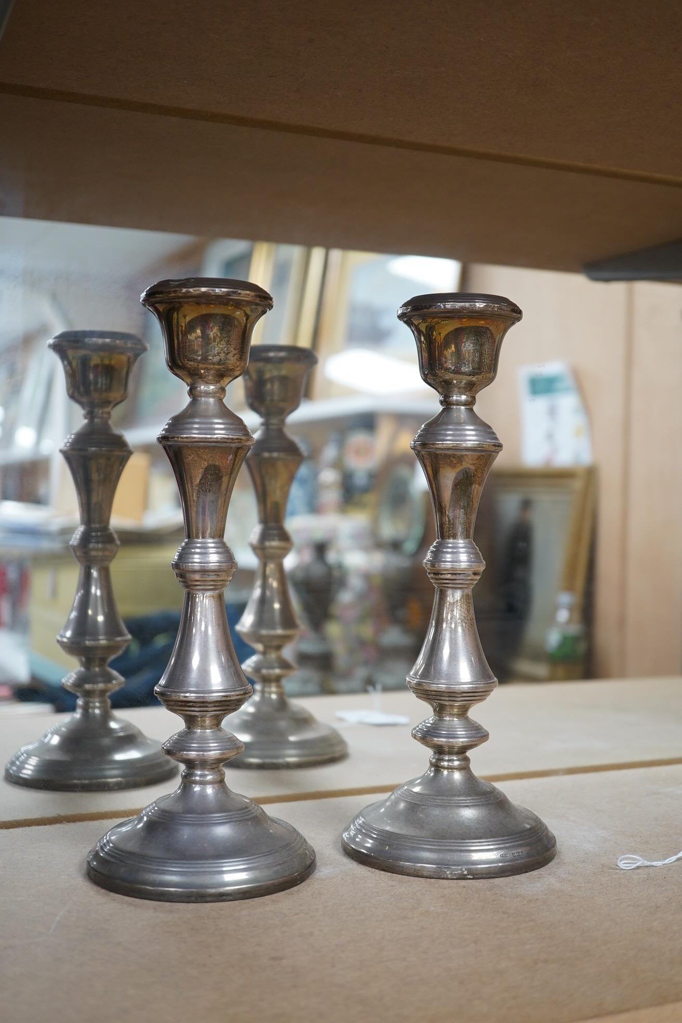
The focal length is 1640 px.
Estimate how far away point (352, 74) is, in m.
0.617
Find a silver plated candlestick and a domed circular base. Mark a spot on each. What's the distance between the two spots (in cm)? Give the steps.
Silver plated candlestick: at (200, 657), depth ≈ 59.6 cm
Domed circular base: at (200, 850), depth ≈ 58.7 cm
Gap across the image ≈ 6.8 cm
Depth gap = 59.6 − 58.7 = 0.9 cm
Distance = √(gap across the image² + depth gap²) = √(6.8² + 0.9²) = 6.9 cm
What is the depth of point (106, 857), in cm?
59.7
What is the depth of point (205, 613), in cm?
60.0
